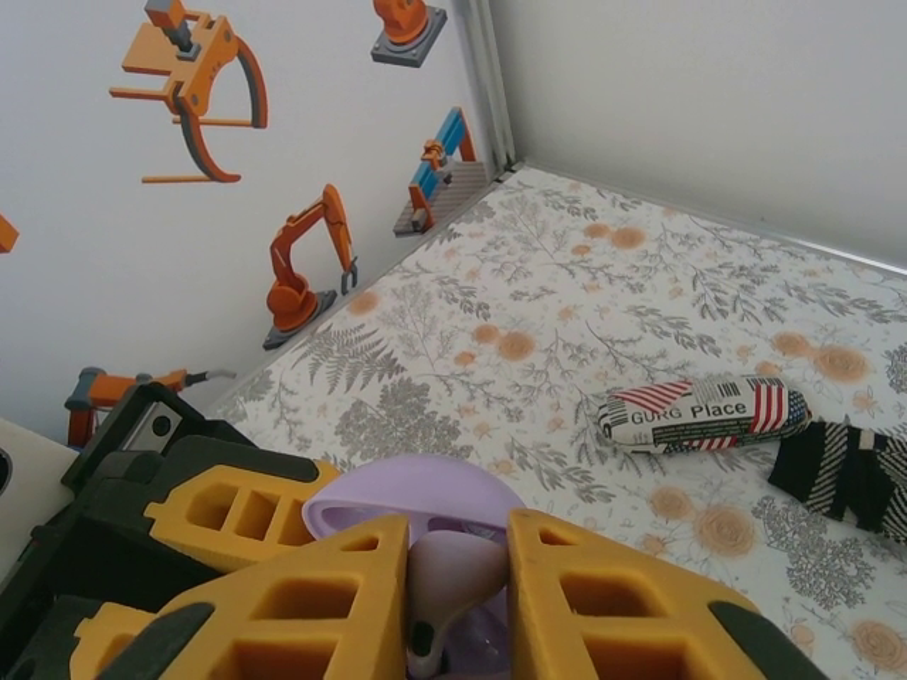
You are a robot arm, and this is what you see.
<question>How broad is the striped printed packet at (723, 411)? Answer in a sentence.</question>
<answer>The real-world width of the striped printed packet at (723, 411) is close to 6.1 cm.</answer>
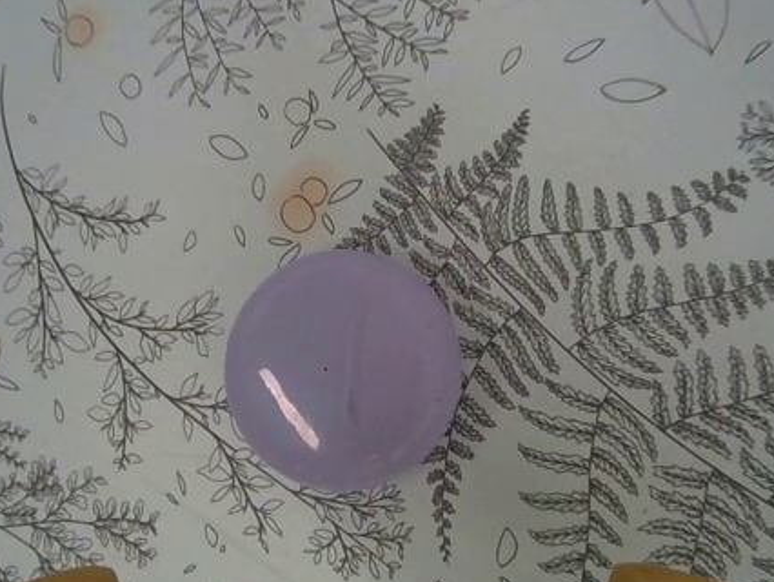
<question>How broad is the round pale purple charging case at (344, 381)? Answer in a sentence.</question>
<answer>The real-world width of the round pale purple charging case at (344, 381) is close to 4.8 cm.</answer>
